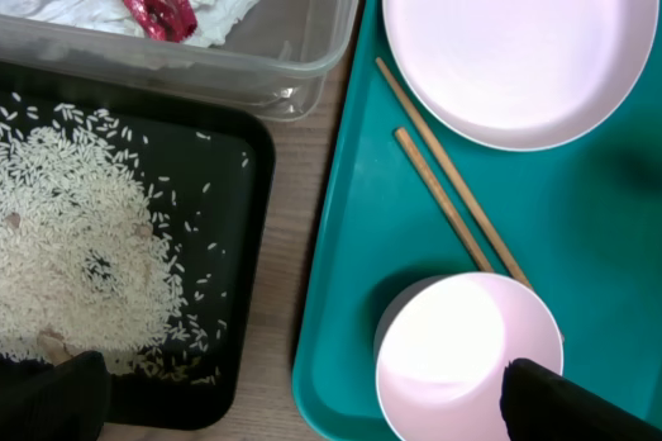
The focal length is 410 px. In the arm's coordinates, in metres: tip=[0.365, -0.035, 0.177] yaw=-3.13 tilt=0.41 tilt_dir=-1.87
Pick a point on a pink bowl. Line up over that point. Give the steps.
Pink bowl: at (467, 322)
Spot straight below the gripper: (269, 260)
Offset right in the image ≈ 0.139 m
Offset up in the image ≈ -0.044 m
Image right, in the arm's axes = (cos(yaw), sin(yaw)) = (cos(-3.13), sin(-3.13)) = (-1.000, -0.012)
Image up, in the arm's axes = (-sin(yaw), cos(yaw)) = (0.012, -1.000)
Move = offset right · image right + offset up · image up = 0.139 · (-1.000, -0.012) + (-0.044) · (0.012, -1.000) = (-0.140, 0.042) m
New position = tip + move = (0.365, -0.035) + (-0.140, 0.042) = (0.225, 0.007) m
Distance to move = √((-0.140)² + 0.042²) = 0.146 m
Lined up before moving (within 0.02 m)? 0.146 ≥ 0.02, so no
